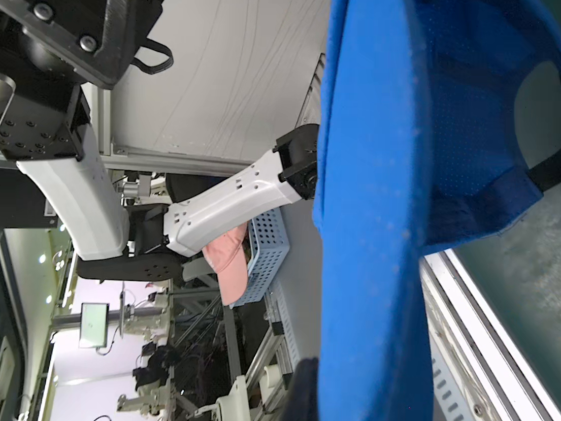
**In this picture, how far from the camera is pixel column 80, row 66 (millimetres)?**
199

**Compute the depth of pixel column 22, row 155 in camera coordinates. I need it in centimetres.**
34.7

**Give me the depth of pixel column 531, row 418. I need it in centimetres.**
28.7

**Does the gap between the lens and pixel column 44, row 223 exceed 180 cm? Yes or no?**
no

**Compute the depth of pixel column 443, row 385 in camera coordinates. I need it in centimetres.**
37.5

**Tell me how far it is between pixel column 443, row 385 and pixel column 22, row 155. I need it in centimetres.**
48.0

